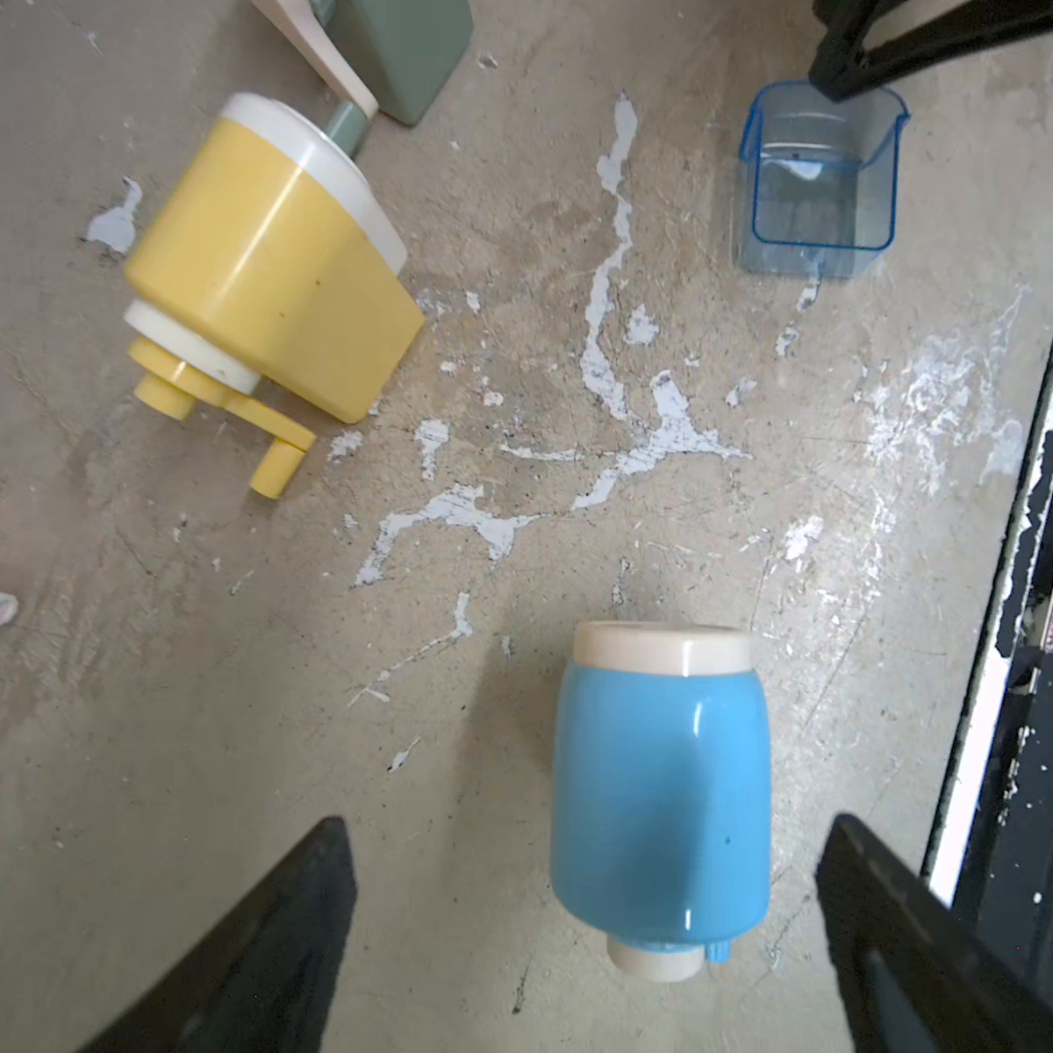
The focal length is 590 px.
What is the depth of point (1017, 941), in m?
0.205
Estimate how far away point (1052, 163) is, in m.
0.240
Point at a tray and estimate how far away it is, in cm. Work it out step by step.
Position in the image: (822, 182)
Endpoints: (739, 171), (898, 191)
Apparent span = √((898 - 739)² + (191 - 171)²) = 160 px
Real span ≈ 6.5 cm
Distance from the camera = focal length · real span / apparent span = 590 · 6.5 / 160 = 24.0 cm
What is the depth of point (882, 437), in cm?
22.9
